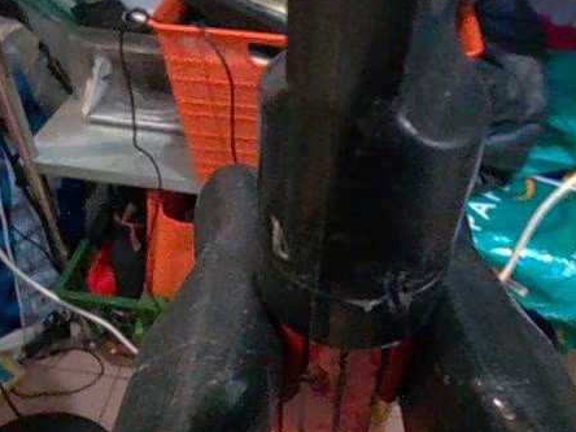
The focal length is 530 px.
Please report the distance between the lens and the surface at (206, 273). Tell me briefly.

Depth: 6.8 centimetres.

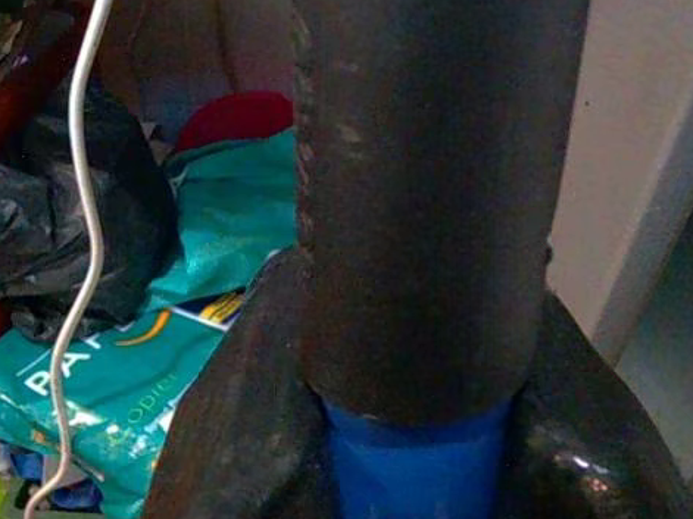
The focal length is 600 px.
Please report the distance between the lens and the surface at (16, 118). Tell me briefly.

Depth: 46.8 centimetres.

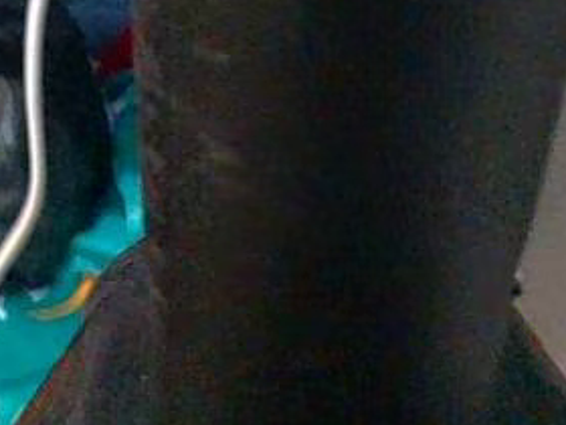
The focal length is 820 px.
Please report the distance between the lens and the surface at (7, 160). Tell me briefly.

Depth: 45.5 centimetres.

